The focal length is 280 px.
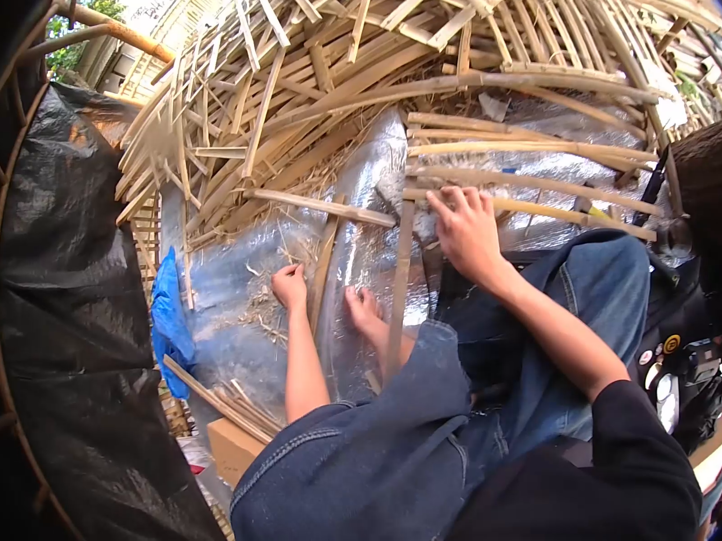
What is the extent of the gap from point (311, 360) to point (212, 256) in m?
0.58

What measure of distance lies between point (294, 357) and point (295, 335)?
0.150 ft

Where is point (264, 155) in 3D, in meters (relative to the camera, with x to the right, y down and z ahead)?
(-0.256, -0.296, 0.649)

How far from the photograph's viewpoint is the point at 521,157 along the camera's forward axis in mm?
451

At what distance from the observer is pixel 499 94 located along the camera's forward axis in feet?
1.59

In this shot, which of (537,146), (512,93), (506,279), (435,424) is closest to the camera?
(435,424)

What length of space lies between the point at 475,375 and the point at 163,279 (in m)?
1.02

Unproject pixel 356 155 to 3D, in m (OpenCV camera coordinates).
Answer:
(-0.013, -0.267, 0.605)

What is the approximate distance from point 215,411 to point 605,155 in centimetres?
133.6

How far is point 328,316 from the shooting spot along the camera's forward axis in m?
0.58

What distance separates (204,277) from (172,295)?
5.73 inches

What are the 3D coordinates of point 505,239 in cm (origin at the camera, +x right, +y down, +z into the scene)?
(27.0, -5.7, 46.5)

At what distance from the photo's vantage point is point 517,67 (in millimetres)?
337

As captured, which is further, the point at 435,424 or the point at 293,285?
the point at 293,285

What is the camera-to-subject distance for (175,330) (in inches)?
30.52

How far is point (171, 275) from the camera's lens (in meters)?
0.87

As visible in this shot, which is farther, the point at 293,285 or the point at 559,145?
the point at 293,285

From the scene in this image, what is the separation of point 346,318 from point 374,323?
3.56 inches

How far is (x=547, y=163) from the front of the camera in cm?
42.4

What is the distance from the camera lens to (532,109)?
44.7 centimetres

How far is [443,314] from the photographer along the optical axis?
19.70 inches

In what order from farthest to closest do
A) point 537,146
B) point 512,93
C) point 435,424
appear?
point 512,93, point 537,146, point 435,424

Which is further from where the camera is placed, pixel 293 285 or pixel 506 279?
pixel 293 285
